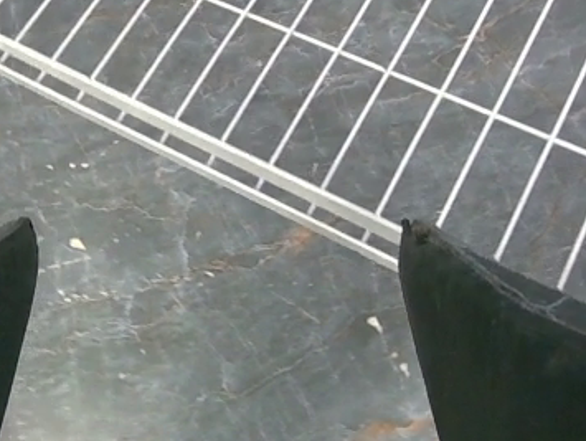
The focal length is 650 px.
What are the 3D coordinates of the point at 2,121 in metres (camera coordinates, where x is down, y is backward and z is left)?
(-0.059, -0.365, 0.173)

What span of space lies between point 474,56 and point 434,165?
0.069 m

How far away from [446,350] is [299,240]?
0.705 ft

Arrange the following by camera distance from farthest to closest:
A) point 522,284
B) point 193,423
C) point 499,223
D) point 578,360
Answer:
point 499,223 → point 193,423 → point 522,284 → point 578,360

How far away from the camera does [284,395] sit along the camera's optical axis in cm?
31.6

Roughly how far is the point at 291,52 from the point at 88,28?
0.128 metres

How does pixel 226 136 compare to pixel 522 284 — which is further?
pixel 226 136

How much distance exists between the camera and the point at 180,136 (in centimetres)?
24.6

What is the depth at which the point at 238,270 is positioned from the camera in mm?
335

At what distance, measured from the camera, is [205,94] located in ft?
1.195

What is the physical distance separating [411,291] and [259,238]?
0.651 ft

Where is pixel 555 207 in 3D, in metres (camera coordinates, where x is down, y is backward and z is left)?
(-0.007, -0.337, -0.130)

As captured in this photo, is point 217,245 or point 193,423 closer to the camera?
point 193,423

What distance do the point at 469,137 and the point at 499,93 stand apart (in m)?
0.032

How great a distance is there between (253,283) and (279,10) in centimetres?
16.4

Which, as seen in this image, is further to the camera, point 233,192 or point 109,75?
point 109,75

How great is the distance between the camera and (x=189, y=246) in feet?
1.112

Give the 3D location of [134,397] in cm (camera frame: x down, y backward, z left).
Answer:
(8.7, -31.8, 7.8)

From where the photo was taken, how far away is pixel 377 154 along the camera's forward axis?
1.145ft

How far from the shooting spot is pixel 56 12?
386mm

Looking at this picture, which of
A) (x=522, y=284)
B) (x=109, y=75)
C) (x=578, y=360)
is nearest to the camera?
(x=578, y=360)

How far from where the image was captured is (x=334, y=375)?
1.044 feet

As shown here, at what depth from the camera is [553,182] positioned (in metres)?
0.340
